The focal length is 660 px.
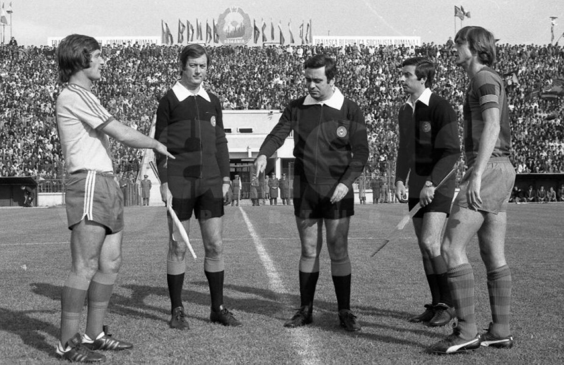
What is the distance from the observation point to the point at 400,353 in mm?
4418

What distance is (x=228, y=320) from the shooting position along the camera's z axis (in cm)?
529

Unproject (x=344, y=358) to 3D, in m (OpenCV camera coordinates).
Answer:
(0.40, 1.14, 4.27)

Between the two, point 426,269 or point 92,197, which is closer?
point 92,197

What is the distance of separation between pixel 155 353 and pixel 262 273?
3800 millimetres

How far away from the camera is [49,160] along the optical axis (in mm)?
38719

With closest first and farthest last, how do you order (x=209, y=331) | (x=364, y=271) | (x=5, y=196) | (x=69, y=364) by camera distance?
(x=69, y=364) → (x=209, y=331) → (x=364, y=271) → (x=5, y=196)

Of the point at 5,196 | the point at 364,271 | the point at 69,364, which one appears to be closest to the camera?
the point at 69,364

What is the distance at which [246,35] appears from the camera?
61.4 metres

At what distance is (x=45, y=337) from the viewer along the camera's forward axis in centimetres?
490

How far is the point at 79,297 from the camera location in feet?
14.1

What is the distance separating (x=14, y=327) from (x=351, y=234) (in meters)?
9.71

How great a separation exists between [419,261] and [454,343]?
5.13 meters

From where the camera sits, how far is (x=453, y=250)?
448 centimetres

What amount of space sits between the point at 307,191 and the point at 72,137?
2009mm

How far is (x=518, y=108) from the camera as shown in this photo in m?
45.1

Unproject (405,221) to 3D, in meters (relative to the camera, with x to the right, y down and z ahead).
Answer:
(0.93, 0.30, 4.95)

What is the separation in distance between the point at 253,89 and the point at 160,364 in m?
46.6

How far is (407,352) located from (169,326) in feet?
6.33

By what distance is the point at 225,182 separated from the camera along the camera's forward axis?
5.67 m

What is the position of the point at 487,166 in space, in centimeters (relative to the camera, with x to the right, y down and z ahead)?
(141, -11, 453)

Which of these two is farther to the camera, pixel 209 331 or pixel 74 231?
pixel 209 331
